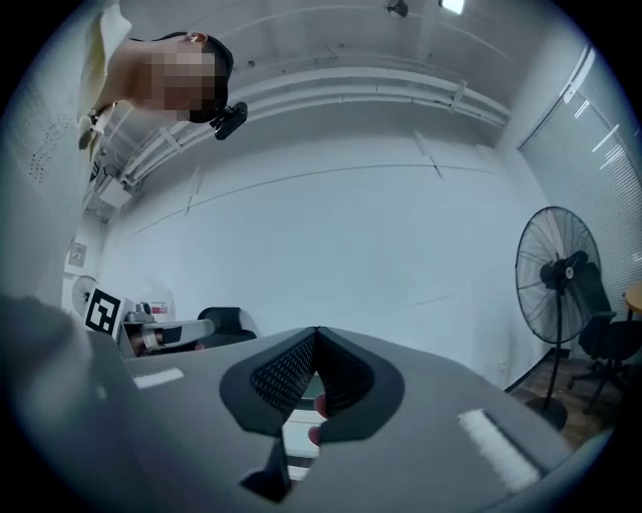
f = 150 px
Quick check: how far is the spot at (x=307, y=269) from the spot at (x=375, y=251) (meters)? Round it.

It's about 0.46 m.

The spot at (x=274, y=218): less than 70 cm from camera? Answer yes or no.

No

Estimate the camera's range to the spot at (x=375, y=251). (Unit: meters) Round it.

It's 0.96 m away.

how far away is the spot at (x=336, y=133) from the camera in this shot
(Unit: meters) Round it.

The depth is 1.32 m.

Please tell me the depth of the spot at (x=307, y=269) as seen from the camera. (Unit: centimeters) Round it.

99 cm from the camera.

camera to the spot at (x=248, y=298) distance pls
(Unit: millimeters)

I'd say 984 mm.

